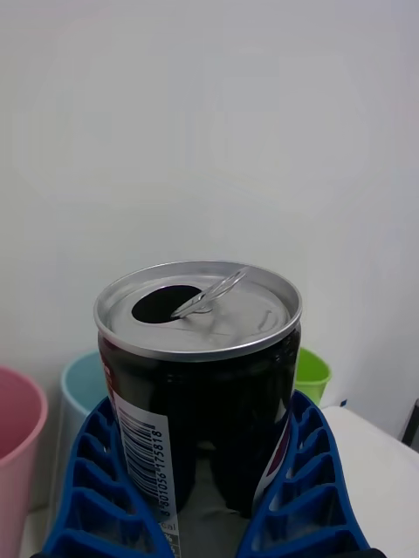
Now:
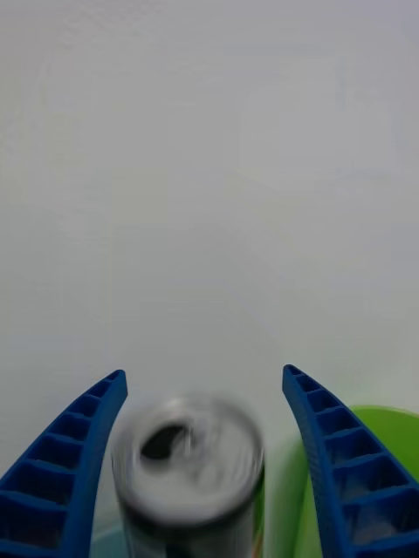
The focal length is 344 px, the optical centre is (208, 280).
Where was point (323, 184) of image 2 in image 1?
[242, 195]
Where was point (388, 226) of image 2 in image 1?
[273, 225]
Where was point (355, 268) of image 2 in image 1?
[255, 243]
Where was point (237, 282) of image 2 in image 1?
[198, 232]
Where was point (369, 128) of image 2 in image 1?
[265, 174]
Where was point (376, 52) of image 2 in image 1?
[270, 142]
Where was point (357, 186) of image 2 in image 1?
[258, 200]
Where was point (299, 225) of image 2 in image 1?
[229, 211]
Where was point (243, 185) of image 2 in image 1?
[206, 186]
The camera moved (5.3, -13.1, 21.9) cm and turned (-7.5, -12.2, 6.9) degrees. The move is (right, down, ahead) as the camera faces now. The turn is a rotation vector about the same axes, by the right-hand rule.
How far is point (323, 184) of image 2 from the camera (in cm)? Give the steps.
In image 1: (242, 195)
Lens distortion: small
With the camera's turn undone = (242, 195) rotated by (7.5, 12.2, -6.9) degrees = (307, 132)
Shift in y = 132 - 184 = -52 px
Pixels from centre = 132 - 280 = -148 px
Depth = (focal length * move down - pixels from centre * move ahead) / shift = (344 * (-13.1) - (-148) * 21.9) / (-52) = (-4506.4 - (-3241.2)) / (-52) = -1265.2 / (-52) = 24.3 cm
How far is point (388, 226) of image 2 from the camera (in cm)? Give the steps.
In image 1: (273, 225)
Lens distortion: small
With the camera's turn undone = (273, 225) rotated by (7.5, 12.2, -6.9) degrees = (346, 159)
Shift in y = 159 - 226 = -67 px
Pixels from centre = 159 - 280 = -121 px
Depth = (focal length * move down - pixels from centre * move ahead) / shift = (344 * (-13.1) - (-121) * 21.9) / (-67) = (-4506.4 - (-2649.9)) / (-67) = -1856.5 / (-67) = 27.7 cm
